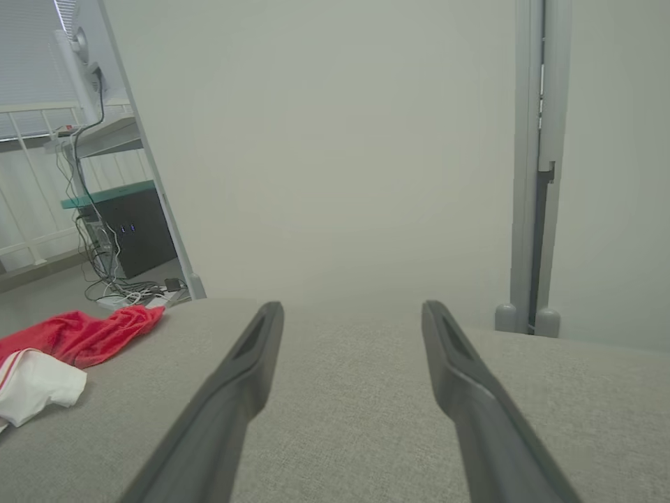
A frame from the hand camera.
Give me the range from the camera to pixel x=105, y=121.

Roughly 131.2 centimeters

What's the as-the-crow-flies distance from pixel x=517, y=124 to pixel x=294, y=345?

Roughly 48.6 centimeters

What is the distance between the camera and pixel x=624, y=201?

Roughly 49.9 centimeters

Which one is closer up, pixel x=153, y=63 or pixel x=517, y=124?

Pixel x=517, y=124

Which of pixel x=209, y=226 and pixel x=294, y=345 is at the greater distance from the camera?

Pixel x=209, y=226

Estimate the camera's range to pixel x=491, y=462.

Roughly 5.8 centimeters

Using depth, how far is pixel x=105, y=121 from pixel x=209, y=226?

Roughly 69.5 centimeters

